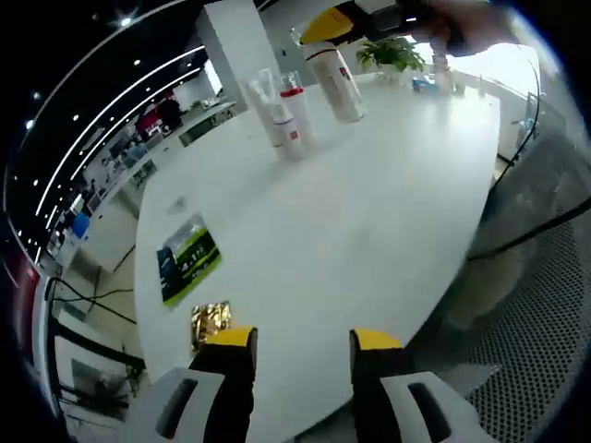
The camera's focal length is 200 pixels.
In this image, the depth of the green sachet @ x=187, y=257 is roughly 26.0 cm.
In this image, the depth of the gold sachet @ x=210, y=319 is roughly 19.1 cm.
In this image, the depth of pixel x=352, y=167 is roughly 29.0 cm.
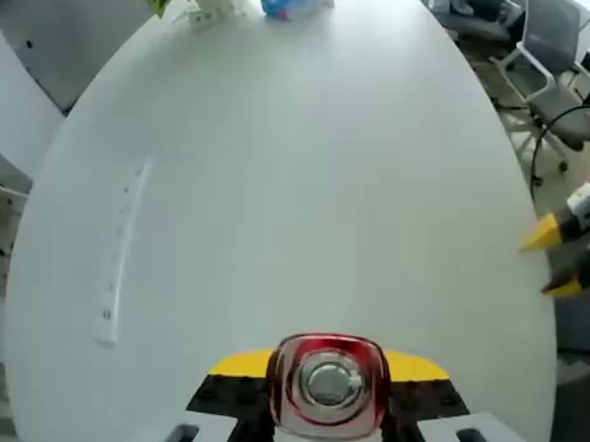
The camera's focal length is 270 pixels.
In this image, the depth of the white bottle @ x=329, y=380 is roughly 8.1 cm.
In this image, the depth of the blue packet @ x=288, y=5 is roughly 49.0 cm.
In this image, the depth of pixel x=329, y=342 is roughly 9.1 cm.
